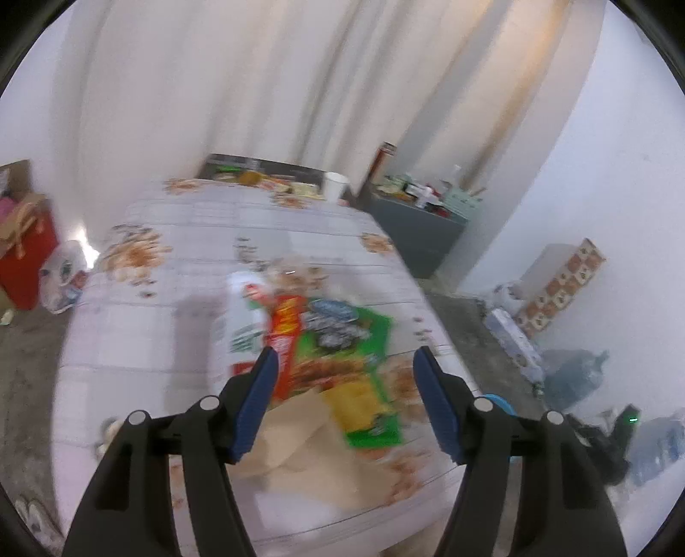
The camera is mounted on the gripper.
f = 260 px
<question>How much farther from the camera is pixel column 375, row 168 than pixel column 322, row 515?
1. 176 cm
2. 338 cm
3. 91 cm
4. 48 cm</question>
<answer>3. 91 cm</answer>
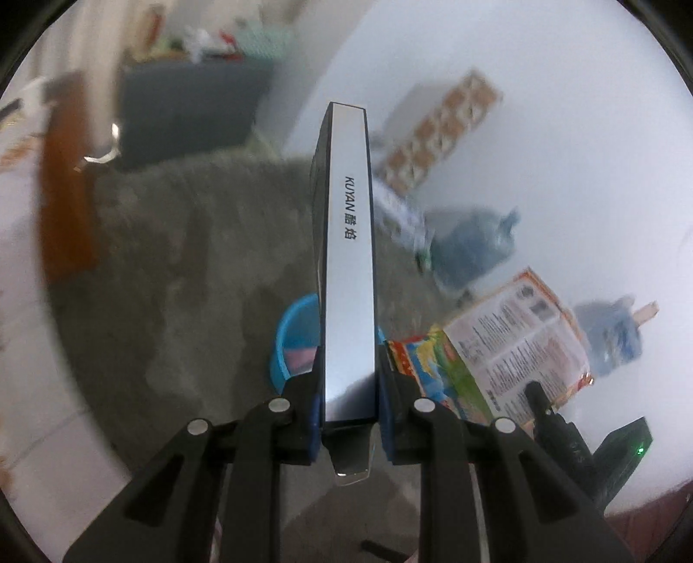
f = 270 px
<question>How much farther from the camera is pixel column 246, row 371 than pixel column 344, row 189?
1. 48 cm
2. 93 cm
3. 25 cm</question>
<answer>1. 48 cm</answer>
